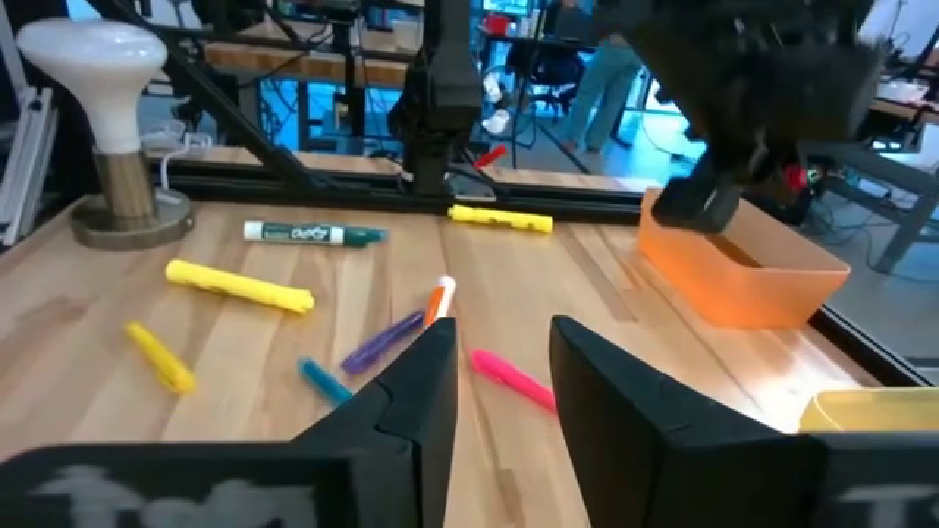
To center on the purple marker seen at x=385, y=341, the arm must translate left.
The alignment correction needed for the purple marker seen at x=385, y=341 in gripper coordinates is 7.1 cm to the left and 12.2 cm down.
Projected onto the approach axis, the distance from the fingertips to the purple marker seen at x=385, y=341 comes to 20.9 cm.
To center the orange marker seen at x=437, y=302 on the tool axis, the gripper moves 3.5 cm to the left and 11.3 cm down.
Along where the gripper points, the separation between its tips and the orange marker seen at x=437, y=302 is 25.5 cm.
